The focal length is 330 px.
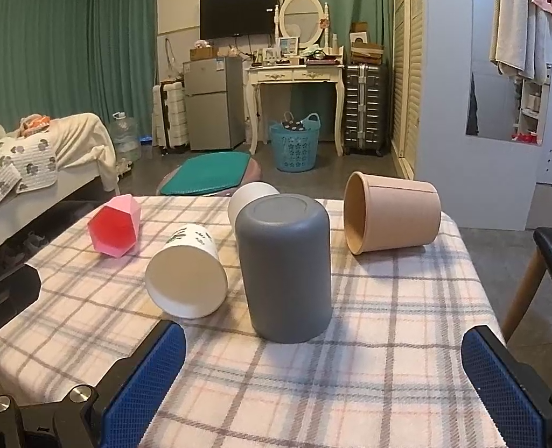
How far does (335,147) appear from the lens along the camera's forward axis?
2.68 meters

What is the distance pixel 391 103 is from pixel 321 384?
253.0 cm

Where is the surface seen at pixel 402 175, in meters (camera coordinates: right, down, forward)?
(0.751, -0.299, 1.882)

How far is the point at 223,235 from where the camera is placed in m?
0.42

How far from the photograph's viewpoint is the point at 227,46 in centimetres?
270.8

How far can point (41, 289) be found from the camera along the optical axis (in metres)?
0.33

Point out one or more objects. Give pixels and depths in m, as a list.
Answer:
- grey cup (284,268): 0.222 m
- printed white cup (188,276): 0.275 m
- tan cup (393,213): 0.311 m
- pink faceted cup (117,226): 0.380 m

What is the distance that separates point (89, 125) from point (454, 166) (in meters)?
1.82

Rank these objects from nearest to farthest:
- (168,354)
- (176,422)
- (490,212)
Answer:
(168,354) < (176,422) < (490,212)

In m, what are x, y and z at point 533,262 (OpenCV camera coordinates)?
(0.471, 0.071, 0.476)

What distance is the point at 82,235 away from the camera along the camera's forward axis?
0.46m

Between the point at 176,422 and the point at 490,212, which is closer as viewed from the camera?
the point at 176,422

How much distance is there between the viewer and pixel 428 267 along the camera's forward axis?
1.046ft

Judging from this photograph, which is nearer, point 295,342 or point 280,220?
point 280,220

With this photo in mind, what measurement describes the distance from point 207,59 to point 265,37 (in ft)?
1.82

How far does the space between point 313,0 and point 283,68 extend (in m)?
0.71

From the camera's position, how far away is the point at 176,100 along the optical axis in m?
2.67

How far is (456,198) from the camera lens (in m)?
1.33
